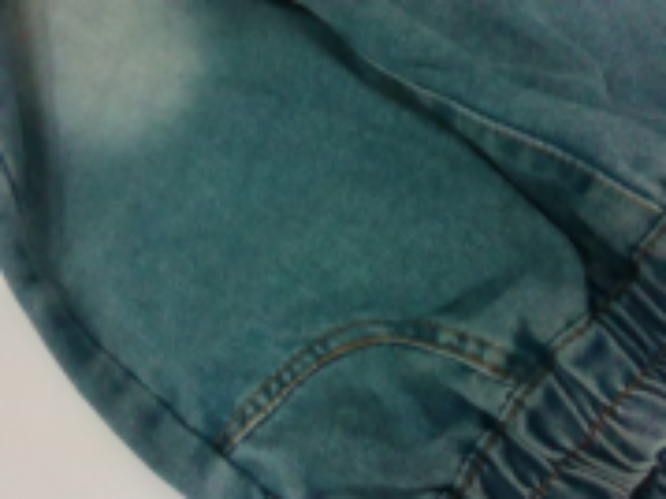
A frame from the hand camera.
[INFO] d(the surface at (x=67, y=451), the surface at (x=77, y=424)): 0.011 metres
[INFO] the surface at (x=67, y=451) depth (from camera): 0.264 metres
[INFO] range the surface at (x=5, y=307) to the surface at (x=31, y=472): 0.078 metres
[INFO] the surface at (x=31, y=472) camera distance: 0.265 metres
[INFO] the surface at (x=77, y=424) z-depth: 0.267 metres
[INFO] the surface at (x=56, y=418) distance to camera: 0.270 metres
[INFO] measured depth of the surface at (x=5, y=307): 0.296 metres
